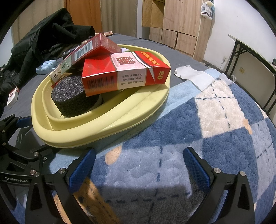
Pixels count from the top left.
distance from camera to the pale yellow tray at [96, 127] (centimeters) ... 8.7
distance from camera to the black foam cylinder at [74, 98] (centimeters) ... 9.7
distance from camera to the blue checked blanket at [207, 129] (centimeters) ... 12.3
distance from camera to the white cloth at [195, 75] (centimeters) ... 20.1
